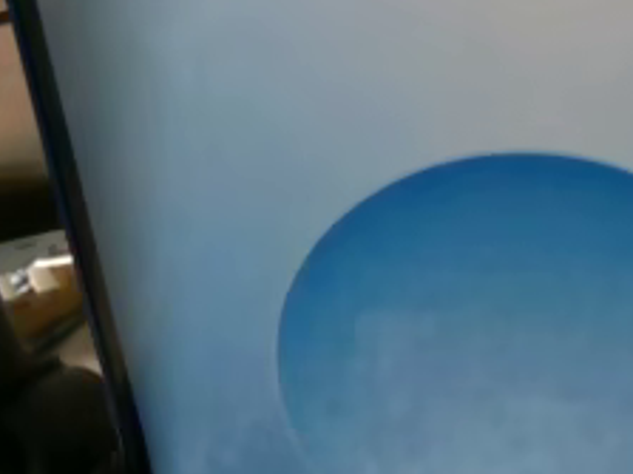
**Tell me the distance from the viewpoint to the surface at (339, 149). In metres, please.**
Approximately 0.070 metres.

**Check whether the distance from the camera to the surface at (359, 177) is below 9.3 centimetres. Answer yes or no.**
Yes.

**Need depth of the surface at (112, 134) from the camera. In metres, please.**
0.075 metres.

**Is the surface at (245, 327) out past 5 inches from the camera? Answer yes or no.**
No.

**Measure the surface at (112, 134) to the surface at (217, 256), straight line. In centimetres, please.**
1.2 centimetres

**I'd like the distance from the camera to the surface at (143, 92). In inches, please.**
2.8 inches, roughly.

